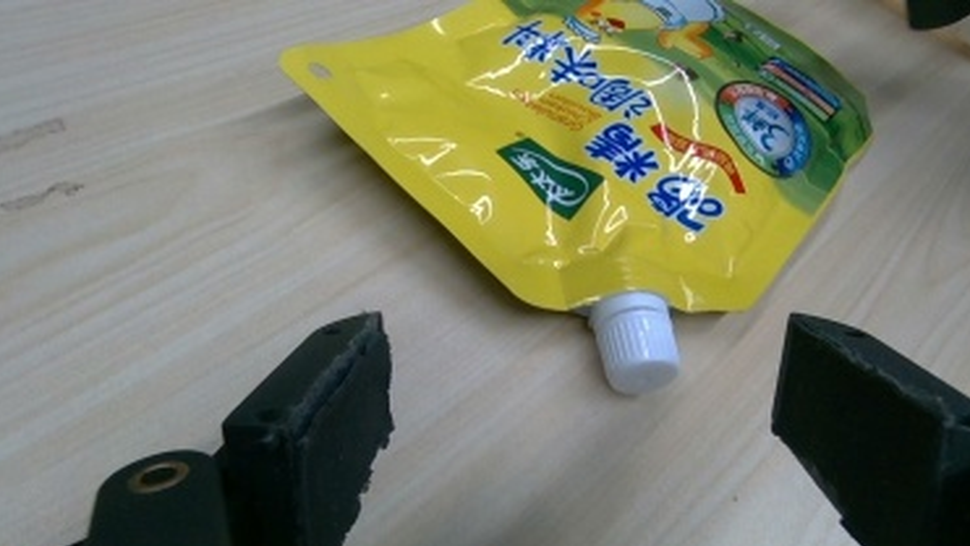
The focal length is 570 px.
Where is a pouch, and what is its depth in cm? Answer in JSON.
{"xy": [607, 144], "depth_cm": 18.6}
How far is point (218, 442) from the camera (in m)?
0.132
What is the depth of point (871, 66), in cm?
28.6
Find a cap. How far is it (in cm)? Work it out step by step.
Location: (634, 343)
Edges: (622, 293), (651, 391)
Apparent size = sqrt((651 - 622)^2 + (391 - 293)^2) = 102 px
Physical size: about 2.8 cm
Distance from the camera = focal length * physical size / apparent size = 570 * 2.8 / 102 = 15.6 cm
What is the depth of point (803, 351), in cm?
9.0
